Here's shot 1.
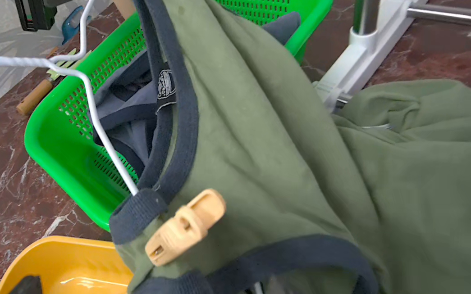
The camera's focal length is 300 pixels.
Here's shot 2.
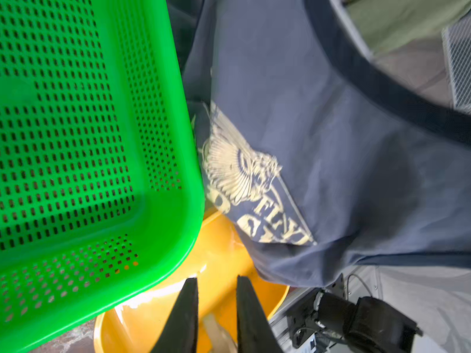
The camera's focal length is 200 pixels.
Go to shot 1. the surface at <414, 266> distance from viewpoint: 0.261 meters.
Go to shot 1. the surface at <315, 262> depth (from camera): 0.177 meters.
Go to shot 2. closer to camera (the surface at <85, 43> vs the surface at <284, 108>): The surface at <284, 108>.
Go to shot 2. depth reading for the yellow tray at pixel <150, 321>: 0.238 meters.
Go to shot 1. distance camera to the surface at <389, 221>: 0.271 meters.
